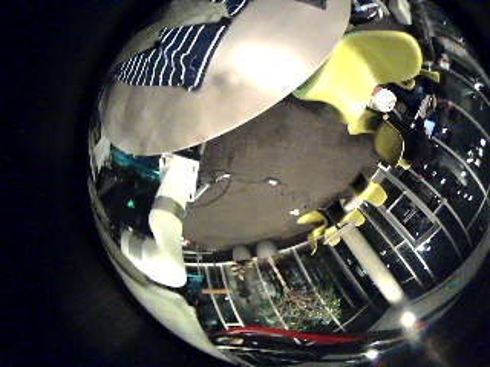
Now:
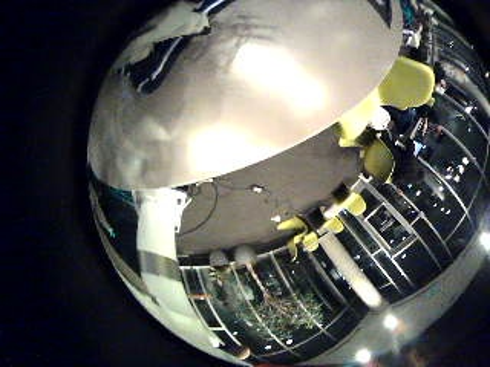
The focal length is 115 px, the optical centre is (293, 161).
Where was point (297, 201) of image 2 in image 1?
[315, 193]
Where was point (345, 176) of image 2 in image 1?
[361, 166]
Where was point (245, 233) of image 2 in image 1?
[266, 227]
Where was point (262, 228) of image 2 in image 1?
[282, 223]
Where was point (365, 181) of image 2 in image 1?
[384, 170]
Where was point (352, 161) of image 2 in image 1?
[367, 149]
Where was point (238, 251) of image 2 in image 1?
[260, 246]
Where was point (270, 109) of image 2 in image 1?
[235, 93]
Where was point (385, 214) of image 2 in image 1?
[407, 204]
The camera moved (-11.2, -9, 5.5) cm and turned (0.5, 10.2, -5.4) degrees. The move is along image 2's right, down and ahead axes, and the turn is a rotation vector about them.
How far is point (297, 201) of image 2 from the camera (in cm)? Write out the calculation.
Match in image 1: (315, 193)
Lens distortion: small
Without the rotation = (315, 193) rotated by (-0.5, -10.2, 5.4) degrees = (291, 195)
Disparity in x = 291 − 297 = -6 px, too small to triangulate
Depth ≈ 197.5 cm
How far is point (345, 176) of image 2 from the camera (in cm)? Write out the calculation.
Match in image 1: (361, 166)
Lens distortion: too large to triangulate
Depth ≈ 241.0 cm
